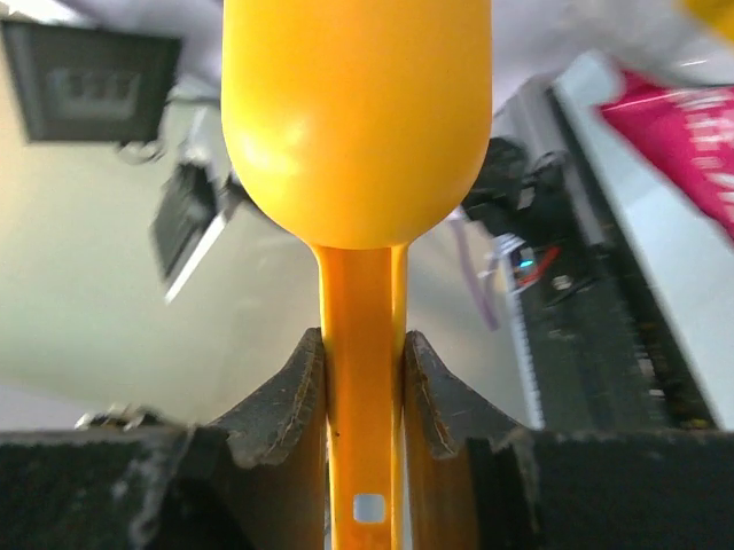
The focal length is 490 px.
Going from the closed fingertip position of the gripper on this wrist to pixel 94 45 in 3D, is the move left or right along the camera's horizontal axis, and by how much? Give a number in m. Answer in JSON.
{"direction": "left", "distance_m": 0.358}

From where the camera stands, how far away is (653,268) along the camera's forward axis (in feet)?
1.474

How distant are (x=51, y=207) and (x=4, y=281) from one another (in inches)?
13.16

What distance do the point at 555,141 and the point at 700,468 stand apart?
26.84 inches

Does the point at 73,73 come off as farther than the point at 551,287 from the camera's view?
Yes

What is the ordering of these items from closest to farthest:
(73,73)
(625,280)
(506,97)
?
1. (625,280)
2. (73,73)
3. (506,97)

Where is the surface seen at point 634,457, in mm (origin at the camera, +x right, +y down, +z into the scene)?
(18, 12, 33)

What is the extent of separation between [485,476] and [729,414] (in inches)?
15.80

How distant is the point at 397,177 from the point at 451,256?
0.673 metres

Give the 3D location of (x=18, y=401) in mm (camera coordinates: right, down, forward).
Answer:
(-1223, 445, 1728)

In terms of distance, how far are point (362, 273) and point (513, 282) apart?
1.693ft

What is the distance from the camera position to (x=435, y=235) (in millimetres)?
837

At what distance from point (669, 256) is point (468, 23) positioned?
428 millimetres

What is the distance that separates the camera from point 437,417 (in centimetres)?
8.1

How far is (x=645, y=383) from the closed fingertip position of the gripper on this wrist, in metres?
0.356

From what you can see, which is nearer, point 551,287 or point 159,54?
point 551,287

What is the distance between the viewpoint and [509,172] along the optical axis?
508mm

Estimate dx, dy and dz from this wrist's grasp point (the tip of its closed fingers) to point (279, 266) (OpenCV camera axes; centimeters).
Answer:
(-25.5, -4.3, 128.5)

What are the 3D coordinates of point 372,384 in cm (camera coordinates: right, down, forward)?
(0.1, 2.9, 13.0)

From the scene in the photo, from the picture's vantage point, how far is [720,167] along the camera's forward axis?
0.815 feet

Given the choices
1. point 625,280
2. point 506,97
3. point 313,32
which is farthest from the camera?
point 506,97

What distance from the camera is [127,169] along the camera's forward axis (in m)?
1.235

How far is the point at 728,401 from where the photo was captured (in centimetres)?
35.2

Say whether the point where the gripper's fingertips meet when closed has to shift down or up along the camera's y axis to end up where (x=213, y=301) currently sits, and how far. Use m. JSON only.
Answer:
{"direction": "down", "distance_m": 0.064}

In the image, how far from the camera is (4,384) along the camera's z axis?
1739mm

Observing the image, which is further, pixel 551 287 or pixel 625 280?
pixel 551 287

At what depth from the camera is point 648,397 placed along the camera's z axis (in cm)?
40.1
